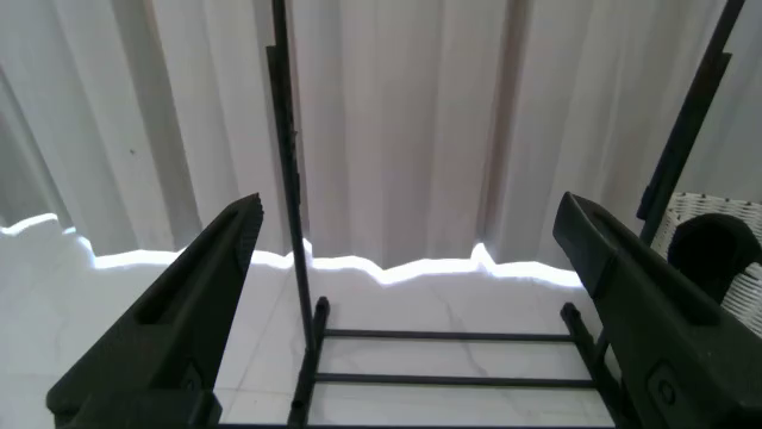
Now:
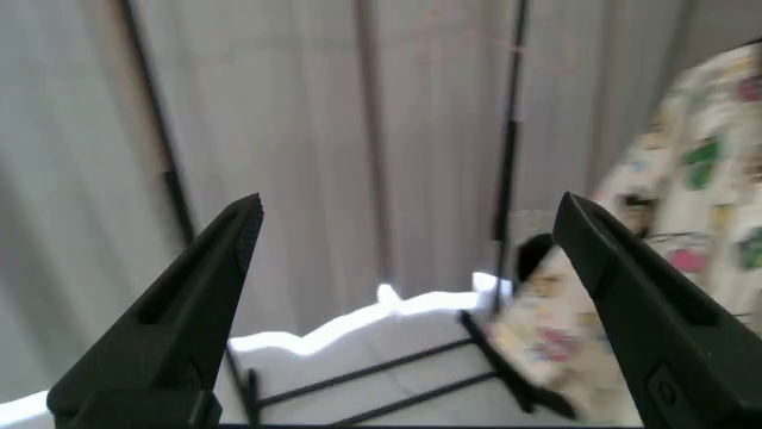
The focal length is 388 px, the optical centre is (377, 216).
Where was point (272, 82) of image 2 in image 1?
out of view
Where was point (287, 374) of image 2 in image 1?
[357, 313]
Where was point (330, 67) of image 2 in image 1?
out of view
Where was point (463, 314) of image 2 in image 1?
[571, 309]
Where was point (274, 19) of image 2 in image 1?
out of view
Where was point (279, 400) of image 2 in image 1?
[343, 336]
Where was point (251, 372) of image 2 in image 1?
[322, 301]
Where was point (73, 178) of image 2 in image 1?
[202, 67]
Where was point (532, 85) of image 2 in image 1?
[755, 30]
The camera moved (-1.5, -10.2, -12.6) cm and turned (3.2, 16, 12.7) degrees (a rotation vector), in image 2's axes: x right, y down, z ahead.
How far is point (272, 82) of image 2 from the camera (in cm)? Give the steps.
Match in image 1: out of view, so can't triangulate
Estimated depth ≈ 103.4 cm
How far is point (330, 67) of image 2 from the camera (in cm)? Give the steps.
Match in image 1: out of view, so can't triangulate
Estimated depth ≈ 105.9 cm
